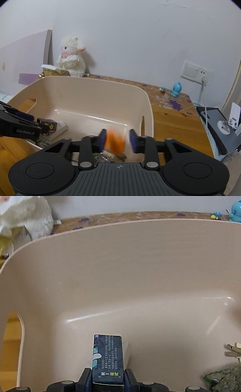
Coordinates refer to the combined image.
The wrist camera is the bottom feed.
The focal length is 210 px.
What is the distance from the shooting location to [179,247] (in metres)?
0.235

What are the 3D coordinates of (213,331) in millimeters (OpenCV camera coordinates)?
(119, 44, 247)

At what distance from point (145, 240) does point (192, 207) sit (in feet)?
1.313

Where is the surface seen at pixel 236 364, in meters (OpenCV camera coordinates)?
(0.137, 0.078, 0.211)

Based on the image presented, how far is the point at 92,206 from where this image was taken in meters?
0.511

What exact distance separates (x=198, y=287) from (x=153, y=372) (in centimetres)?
13.3

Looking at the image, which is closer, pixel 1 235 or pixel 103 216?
pixel 1 235

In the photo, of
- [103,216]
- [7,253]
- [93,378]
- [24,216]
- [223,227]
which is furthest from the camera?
[103,216]

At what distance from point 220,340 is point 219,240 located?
0.402 ft

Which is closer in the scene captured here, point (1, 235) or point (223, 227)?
point (223, 227)

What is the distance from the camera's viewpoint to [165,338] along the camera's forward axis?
243 mm

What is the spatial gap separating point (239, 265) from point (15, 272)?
0.267 metres

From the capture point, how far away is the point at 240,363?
8.27 inches

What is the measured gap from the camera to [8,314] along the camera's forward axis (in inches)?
6.45

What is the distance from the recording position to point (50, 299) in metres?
0.238

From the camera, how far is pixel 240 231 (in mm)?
225

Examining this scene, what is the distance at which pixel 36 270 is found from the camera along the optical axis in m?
0.208
